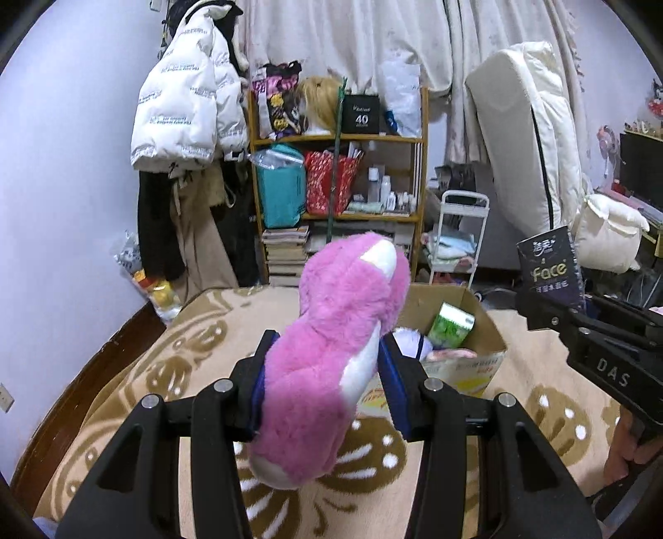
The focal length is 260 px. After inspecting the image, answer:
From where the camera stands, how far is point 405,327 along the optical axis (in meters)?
0.382

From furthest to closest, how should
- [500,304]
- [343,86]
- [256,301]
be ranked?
[500,304] > [343,86] > [256,301]

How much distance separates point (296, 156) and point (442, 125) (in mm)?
742

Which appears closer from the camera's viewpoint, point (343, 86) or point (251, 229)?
point (343, 86)

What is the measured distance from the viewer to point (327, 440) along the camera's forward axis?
2.78 inches

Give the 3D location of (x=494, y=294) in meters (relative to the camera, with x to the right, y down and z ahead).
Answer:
(0.887, 0.128, 1.155)

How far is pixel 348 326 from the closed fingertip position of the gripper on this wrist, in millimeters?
52

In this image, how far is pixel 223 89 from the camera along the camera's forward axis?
686 mm

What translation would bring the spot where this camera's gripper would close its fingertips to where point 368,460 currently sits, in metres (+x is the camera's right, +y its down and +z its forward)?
(0.046, 0.183, 0.100)

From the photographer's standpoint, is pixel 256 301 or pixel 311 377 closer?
pixel 311 377

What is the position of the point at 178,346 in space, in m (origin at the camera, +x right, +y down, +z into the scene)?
(-0.277, 0.141, 0.402)

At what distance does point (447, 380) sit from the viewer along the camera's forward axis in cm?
24.3

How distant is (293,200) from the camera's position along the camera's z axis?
3.198ft

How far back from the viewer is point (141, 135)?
510 millimetres

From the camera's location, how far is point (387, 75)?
0.760 metres

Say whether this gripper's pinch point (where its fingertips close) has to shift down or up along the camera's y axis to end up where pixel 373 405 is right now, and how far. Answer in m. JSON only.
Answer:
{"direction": "down", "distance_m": 0.121}

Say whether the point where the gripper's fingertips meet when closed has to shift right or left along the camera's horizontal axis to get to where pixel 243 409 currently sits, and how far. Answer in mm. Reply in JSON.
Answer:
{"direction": "left", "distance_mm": 26}

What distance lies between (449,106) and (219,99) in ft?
3.271

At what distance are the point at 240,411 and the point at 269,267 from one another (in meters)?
1.104

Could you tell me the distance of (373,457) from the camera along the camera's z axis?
0.234 m

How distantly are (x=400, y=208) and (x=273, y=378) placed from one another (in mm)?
1076

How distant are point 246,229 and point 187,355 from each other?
0.850 m

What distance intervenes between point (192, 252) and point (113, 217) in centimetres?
42.2

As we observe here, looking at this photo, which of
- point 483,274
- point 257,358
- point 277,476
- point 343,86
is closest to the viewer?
point 277,476

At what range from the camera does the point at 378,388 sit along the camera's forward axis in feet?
0.809

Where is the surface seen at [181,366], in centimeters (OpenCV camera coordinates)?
(-24.1, 15.8, 35.0)

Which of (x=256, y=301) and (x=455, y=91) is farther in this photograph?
(x=455, y=91)
